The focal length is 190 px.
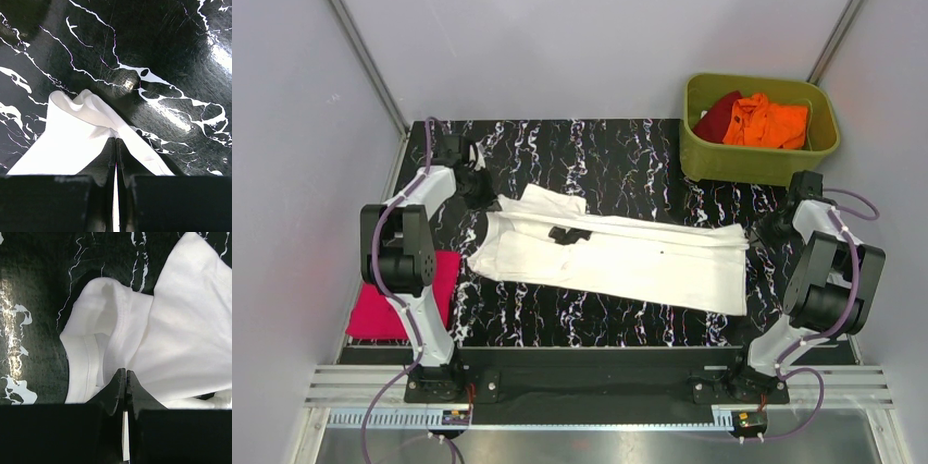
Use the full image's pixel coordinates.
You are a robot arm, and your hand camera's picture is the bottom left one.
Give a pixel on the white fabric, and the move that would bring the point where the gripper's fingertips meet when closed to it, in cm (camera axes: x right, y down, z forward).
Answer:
(201, 328), offset (8.9, -4.3, 6.1)

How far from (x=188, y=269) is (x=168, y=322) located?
5.5 centimetres

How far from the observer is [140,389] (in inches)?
3.90

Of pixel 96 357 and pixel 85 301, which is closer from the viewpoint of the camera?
pixel 85 301

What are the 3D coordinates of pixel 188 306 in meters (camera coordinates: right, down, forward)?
(0.077, -0.044, 0.195)

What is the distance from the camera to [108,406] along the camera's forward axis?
0.08m

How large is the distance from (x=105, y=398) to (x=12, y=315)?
0.11 metres

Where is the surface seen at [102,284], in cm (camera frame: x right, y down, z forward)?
(-1.1, -5.3, 15.9)

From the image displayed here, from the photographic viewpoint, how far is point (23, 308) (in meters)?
0.15

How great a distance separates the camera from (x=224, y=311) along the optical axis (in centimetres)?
21.1

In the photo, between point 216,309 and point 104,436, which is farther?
point 216,309

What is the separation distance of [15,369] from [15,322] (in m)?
0.04

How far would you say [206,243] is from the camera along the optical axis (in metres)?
0.17

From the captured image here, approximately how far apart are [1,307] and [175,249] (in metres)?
0.15

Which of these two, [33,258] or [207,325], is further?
[207,325]

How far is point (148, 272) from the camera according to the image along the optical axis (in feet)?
0.56

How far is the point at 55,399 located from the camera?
0.20m

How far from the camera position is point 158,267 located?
17.0 cm
